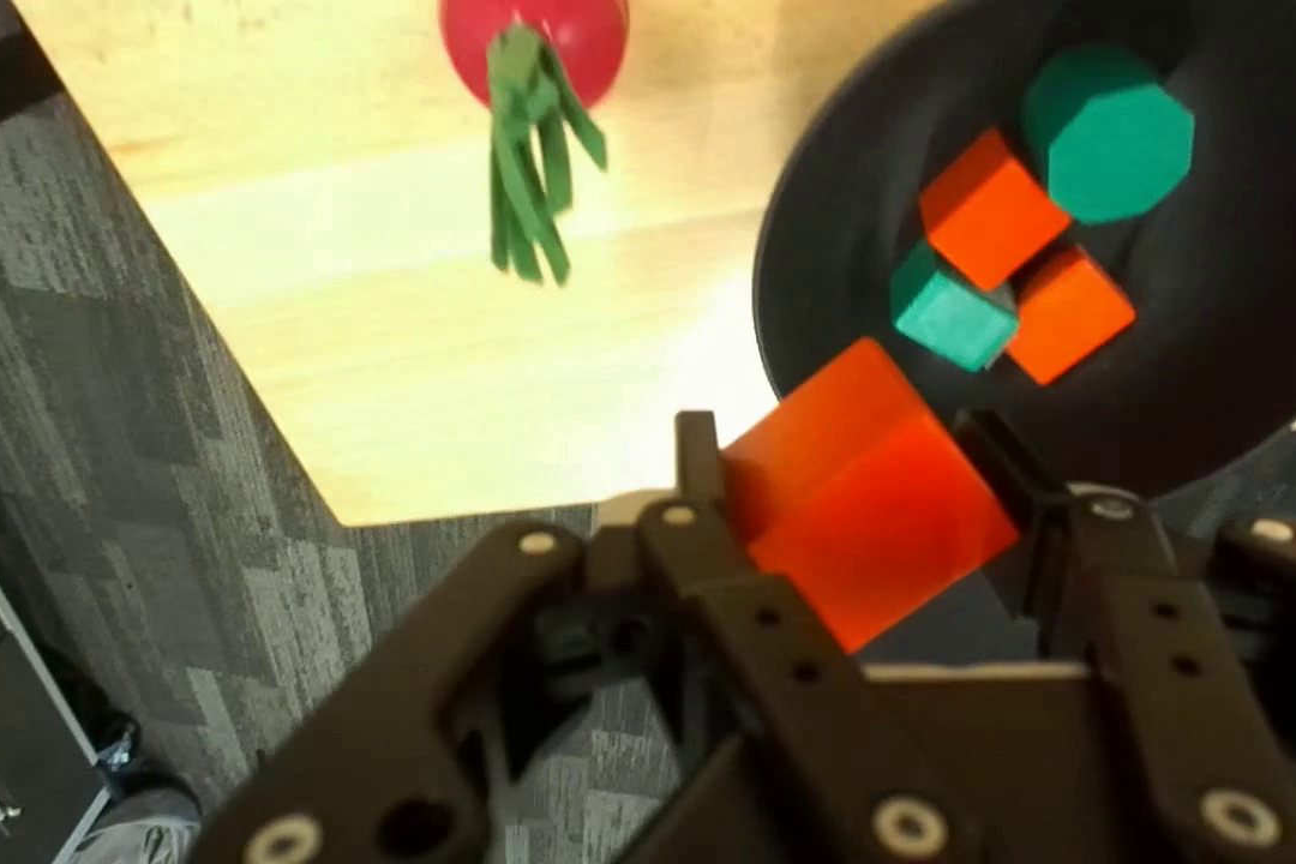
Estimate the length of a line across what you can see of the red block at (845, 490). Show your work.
Real size ≈ 4.3 cm
Edge pixels: (781, 404), (928, 600)
Apparent size = √((928 - 781)² + (600 - 404)²) = 245 px
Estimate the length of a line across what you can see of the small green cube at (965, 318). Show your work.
Real size ≈ 4.3 cm
Edge pixels: (893, 276), (1007, 342)
Apparent size = √((1007 - 893)² + (342 - 276)²) = 132 px
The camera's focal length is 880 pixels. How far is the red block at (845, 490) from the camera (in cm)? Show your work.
Distance = focal length × real size / apparent size = 880 × 4.3 / 245 = 15.4 cm
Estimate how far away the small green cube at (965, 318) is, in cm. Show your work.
Distance = focal length × real size / apparent size = 880 × 4.3 / 132 = 28.7 cm
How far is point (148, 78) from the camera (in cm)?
29.7
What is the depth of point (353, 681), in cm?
9.0
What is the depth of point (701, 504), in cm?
12.7
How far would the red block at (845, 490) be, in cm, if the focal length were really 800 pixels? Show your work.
Distance = focal length × real size / apparent size = 800 × 4.3 / 245 = 14.0 cm
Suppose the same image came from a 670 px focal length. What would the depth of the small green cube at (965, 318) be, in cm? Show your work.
Distance = focal length × real size / apparent size = 670 × 4.3 / 132 = 21.8 cm
